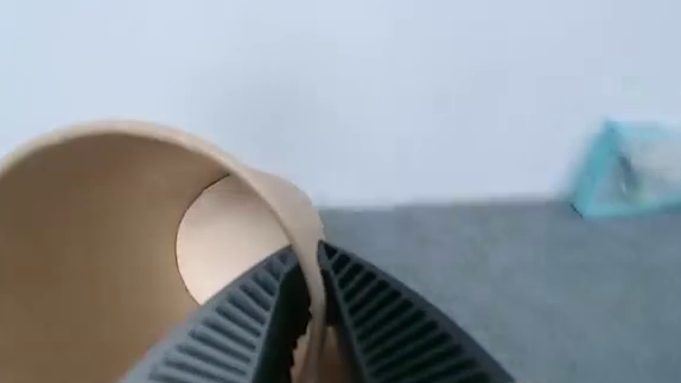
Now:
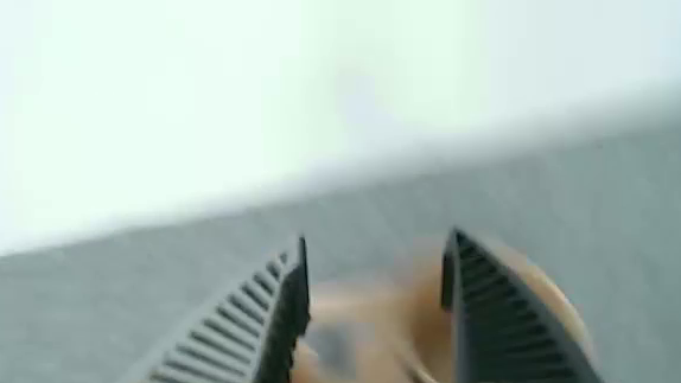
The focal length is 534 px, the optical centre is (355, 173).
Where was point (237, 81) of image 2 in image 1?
[141, 102]
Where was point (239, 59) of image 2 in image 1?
[147, 82]
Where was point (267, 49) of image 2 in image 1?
[178, 78]
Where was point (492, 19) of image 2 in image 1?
[393, 96]
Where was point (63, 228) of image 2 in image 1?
out of view
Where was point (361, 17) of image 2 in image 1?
[275, 68]
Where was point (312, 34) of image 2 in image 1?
[226, 74]
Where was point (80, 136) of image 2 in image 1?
out of view
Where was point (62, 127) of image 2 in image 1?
out of view
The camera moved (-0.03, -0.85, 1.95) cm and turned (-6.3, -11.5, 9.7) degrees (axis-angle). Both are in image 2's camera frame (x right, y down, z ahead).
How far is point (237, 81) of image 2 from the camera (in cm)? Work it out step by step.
Same point in image 1: (141, 102)
Lens distortion: small
With the camera's turn undone = (141, 102) rotated by (6.3, 11.5, -9.7) degrees = (242, 74)
Disparity in y = 74 - 81 = -7 px, too small to triangulate
Depth by eye: about 41.1 cm
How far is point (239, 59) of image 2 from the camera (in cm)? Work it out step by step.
Same point in image 1: (147, 82)
Lens distortion: small
With the camera's turn undone = (147, 82) rotated by (6.3, 11.5, -9.7) degrees = (243, 54)
Disparity in y = 54 - 59 = -5 px, too small to triangulate
Depth by eye: about 39.6 cm
